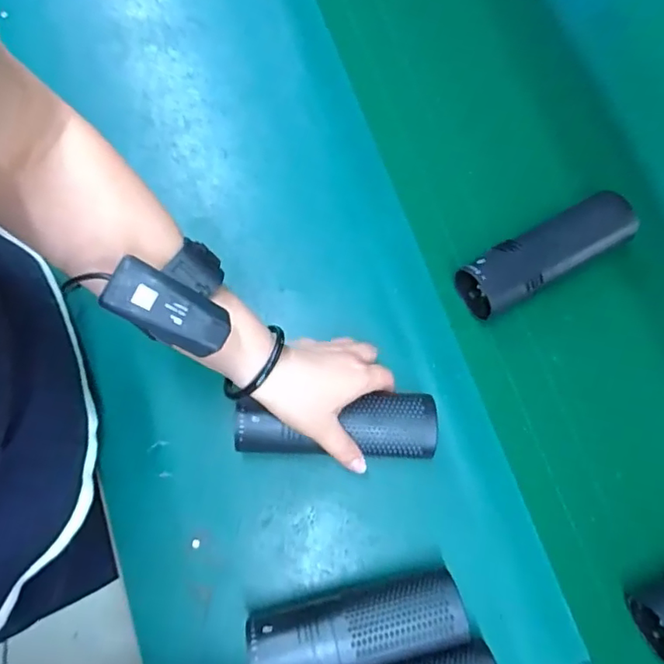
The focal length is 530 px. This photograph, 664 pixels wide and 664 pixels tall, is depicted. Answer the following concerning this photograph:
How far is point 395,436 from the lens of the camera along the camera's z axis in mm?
442

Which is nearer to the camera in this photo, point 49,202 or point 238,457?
point 49,202

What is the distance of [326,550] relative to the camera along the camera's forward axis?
0.464m

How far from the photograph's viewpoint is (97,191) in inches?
12.11

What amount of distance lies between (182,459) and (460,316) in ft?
0.966

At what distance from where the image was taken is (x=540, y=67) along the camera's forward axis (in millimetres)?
605

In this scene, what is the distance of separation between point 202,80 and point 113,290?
0.376m

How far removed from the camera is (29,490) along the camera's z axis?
0.341 metres

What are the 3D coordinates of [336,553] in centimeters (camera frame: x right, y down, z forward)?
(0.3, 19.0, 46.4)

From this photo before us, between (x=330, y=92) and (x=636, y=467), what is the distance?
0.476 meters

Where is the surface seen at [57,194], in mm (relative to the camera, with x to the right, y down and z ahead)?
(-155, -78, 293)

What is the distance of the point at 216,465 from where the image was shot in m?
0.474

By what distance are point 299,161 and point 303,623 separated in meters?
0.425

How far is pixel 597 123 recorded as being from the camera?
1.896ft

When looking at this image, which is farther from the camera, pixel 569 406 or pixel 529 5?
pixel 529 5

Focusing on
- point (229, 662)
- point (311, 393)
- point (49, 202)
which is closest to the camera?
point (49, 202)

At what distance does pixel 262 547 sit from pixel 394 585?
0.113 metres

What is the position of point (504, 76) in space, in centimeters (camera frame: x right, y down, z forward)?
(19.6, -29.1, 61.4)

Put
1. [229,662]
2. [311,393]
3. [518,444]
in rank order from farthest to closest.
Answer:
[518,444] > [229,662] > [311,393]

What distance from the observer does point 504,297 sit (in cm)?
49.1

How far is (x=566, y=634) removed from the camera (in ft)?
1.494

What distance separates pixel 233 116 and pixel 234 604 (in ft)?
1.535

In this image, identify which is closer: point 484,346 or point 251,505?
point 251,505
